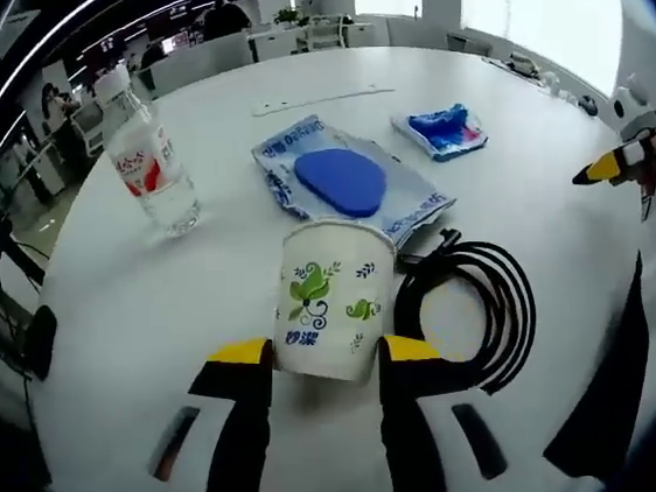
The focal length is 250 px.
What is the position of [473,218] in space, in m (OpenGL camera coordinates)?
(0.146, 0.025, -0.216)

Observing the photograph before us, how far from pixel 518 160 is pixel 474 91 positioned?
0.332 meters

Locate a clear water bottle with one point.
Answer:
(149, 169)

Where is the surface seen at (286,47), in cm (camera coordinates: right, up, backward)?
(-50.8, 242.3, -226.7)

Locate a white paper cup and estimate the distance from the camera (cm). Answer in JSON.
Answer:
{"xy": [323, 297], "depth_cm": 10.4}

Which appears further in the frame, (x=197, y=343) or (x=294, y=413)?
(x=197, y=343)

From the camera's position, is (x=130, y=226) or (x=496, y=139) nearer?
(x=130, y=226)

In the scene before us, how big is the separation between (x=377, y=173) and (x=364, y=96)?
0.268 m

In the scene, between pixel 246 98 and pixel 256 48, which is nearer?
pixel 246 98

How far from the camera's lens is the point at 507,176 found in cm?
25.2

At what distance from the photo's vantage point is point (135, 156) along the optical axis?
0.142 meters

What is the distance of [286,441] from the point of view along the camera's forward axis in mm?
119

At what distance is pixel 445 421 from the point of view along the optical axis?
50mm

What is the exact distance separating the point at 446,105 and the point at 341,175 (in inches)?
12.91

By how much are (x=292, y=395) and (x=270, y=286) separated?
0.282ft

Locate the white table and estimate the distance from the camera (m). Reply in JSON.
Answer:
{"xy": [179, 303], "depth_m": 0.180}

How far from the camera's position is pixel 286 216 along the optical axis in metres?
0.230

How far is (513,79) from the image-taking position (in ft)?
2.093

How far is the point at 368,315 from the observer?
0.108 metres

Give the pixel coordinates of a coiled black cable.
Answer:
[477, 309]

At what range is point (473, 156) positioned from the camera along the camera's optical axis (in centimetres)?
27.7
